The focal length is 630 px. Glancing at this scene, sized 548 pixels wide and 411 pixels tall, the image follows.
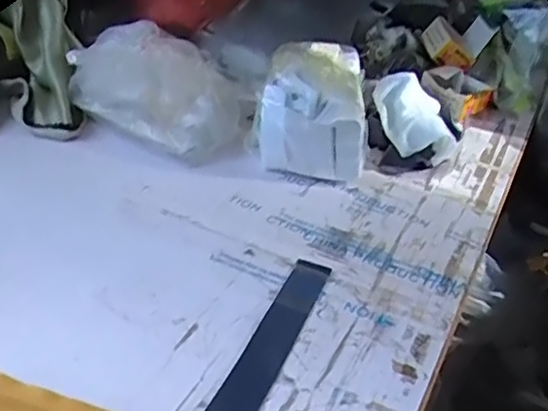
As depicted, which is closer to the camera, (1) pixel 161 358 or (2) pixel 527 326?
(1) pixel 161 358

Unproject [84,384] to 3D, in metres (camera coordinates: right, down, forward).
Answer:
(-0.166, 0.157, 0.552)

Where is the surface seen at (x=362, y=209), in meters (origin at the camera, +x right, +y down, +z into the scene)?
(0.105, 0.005, 0.745)

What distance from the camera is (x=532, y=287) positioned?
2.809ft

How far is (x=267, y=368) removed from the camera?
559 mm

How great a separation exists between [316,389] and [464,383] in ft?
1.243

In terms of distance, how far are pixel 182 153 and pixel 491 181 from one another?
0.401m

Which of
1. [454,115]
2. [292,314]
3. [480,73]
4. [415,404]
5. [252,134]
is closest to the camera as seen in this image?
[415,404]

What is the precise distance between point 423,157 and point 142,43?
39.2 cm

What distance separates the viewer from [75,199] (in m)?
0.703

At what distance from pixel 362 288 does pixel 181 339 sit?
0.620 ft

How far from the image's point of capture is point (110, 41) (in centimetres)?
79.8

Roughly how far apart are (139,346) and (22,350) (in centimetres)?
10.9

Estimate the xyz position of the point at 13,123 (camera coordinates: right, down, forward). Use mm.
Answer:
(-346, -109, 835)

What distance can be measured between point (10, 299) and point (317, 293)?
0.991 feet

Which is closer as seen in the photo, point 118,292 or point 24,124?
point 118,292

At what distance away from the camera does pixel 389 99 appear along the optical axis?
87.1cm

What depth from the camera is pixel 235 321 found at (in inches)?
23.53

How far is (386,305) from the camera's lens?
623 mm

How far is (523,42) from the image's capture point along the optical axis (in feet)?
3.026

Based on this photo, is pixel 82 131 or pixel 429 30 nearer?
pixel 82 131

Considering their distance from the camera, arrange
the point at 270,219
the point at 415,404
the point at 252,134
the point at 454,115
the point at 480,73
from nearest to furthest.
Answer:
1. the point at 415,404
2. the point at 270,219
3. the point at 252,134
4. the point at 454,115
5. the point at 480,73

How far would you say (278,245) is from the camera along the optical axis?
0.688 meters
